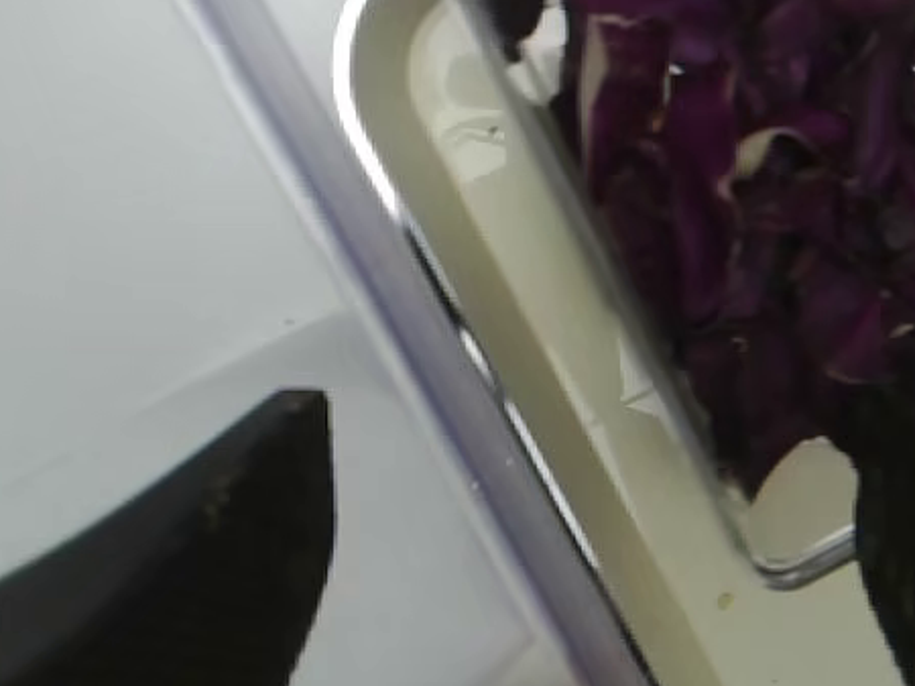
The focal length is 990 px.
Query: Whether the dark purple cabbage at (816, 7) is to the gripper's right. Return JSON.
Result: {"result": true}
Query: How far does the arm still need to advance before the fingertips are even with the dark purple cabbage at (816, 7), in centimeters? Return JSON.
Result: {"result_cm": 9.6}
